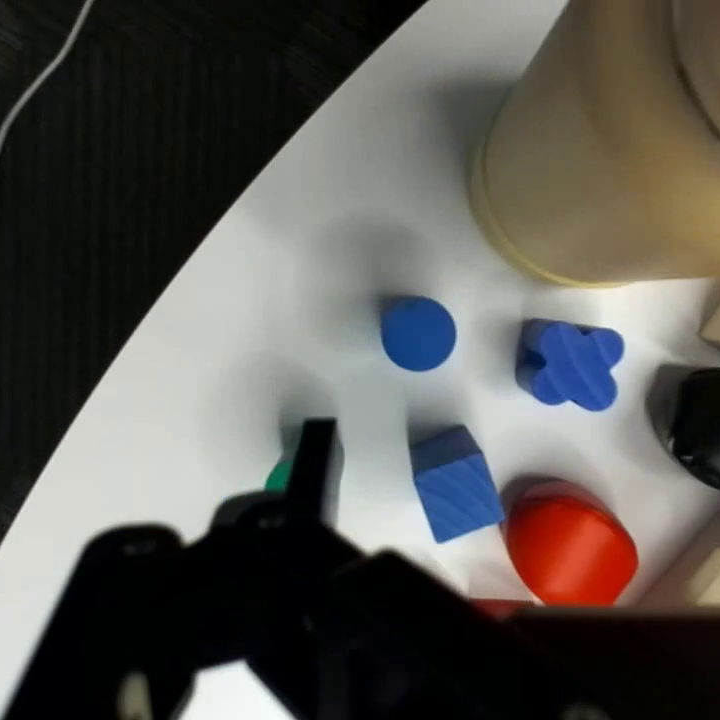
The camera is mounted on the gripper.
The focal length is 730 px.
The breadth of the blue cylinder @ (x=418, y=333) is about 2.9 centimeters.
Side to side, the width of the square-sided blue block @ (x=458, y=484) is about 2.9 centimeters.
The distance of the square-sided blue block @ (x=458, y=484) from the blue clover-shaped block @ (x=572, y=365) is about 7.0 centimeters.
Going straight from the red block @ (x=569, y=551) to the blue cylinder @ (x=418, y=333) covers 11.4 centimeters.
The image puts the blue cylinder @ (x=418, y=333) at a depth of 28.2 centimeters.
